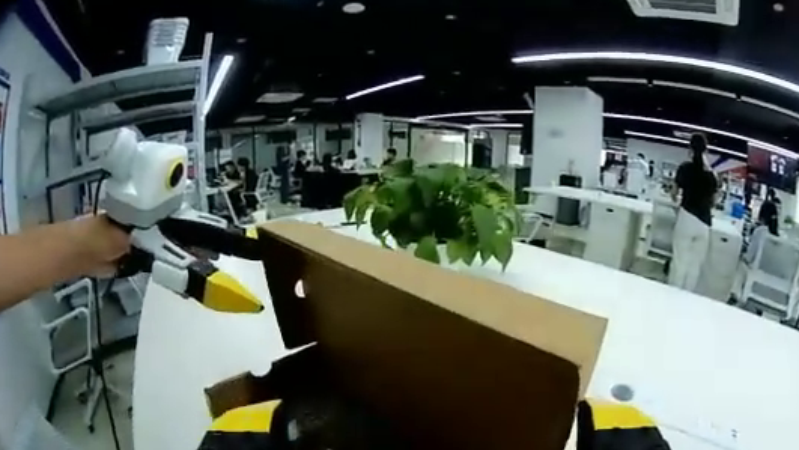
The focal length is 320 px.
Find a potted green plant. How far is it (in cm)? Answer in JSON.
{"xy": [440, 205], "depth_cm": 58.0}
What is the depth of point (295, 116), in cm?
553.7
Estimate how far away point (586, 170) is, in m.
4.836
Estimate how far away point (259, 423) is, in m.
0.084
